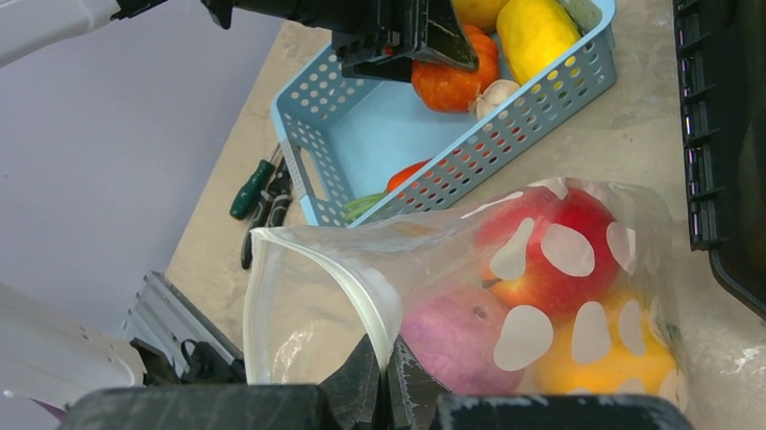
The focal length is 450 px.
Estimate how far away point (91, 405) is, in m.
0.033
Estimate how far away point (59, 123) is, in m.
0.560
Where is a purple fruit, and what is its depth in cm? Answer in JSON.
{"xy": [463, 334], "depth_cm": 15.8}
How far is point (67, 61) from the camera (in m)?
0.545
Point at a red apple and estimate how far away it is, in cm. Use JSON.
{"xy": [557, 236], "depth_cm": 19.9}
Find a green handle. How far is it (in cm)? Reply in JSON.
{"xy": [254, 188], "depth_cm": 59.1}
